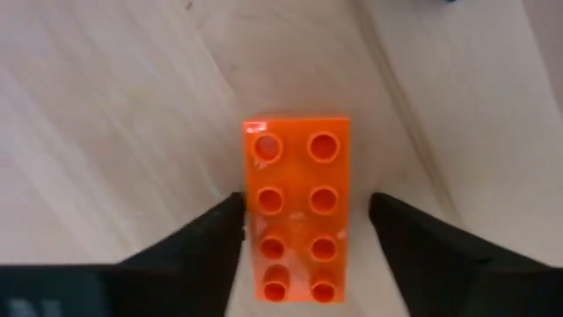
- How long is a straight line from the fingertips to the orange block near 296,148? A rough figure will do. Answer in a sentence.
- I estimate 4 centimeters.
